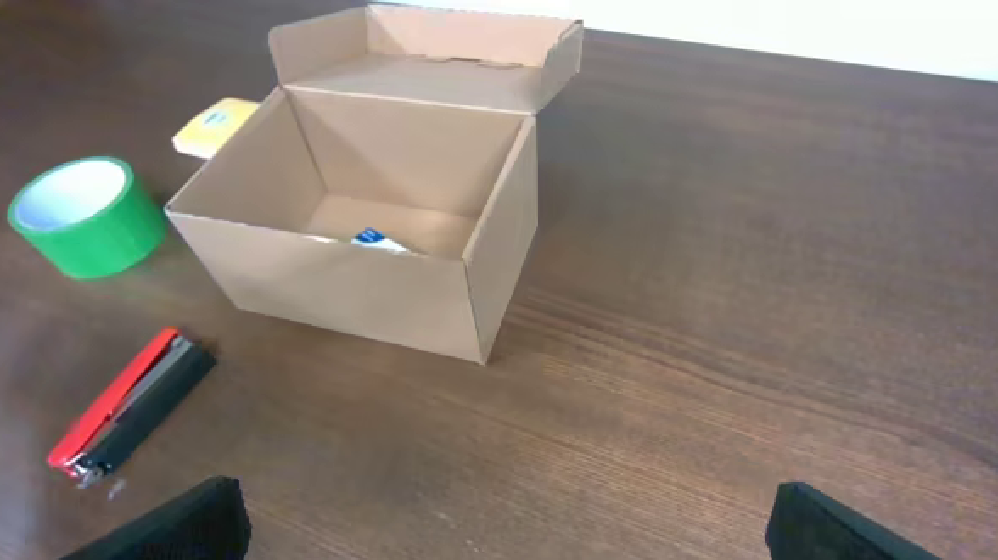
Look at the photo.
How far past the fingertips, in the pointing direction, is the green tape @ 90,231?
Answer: 31.6cm in the pointing direction.
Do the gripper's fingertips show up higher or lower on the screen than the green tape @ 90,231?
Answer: The gripper's fingertips are lower in the photo.
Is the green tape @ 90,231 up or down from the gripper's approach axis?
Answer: It's down.
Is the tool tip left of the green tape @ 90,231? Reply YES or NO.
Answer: NO
